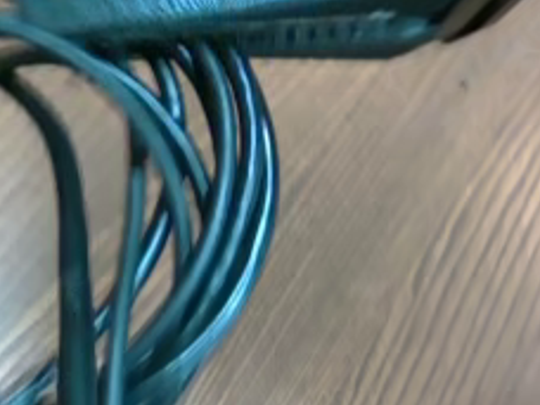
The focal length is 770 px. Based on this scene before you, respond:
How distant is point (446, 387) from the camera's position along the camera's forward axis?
48.5cm

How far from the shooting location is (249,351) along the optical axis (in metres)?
0.441

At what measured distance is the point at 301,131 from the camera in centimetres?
52.3

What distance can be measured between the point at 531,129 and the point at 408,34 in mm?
466

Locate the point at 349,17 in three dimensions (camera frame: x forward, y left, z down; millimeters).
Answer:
(152, -13, -34)

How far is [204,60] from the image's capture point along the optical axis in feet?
0.506

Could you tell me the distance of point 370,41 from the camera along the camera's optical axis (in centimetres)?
16.7

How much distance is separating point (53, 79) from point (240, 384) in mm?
214

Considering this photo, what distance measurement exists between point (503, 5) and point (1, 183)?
0.313m

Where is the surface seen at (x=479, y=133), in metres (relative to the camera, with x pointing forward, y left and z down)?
(0.585, -0.139, -0.046)

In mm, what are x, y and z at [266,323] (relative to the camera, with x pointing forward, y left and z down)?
(453, 4, 70)

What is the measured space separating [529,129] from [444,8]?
475mm

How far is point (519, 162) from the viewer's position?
58.9cm

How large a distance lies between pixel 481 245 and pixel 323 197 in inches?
4.41

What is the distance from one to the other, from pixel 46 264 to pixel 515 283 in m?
0.305

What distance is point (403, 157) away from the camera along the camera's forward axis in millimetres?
548

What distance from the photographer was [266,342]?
0.448m

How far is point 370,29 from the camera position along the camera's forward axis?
0.528 feet
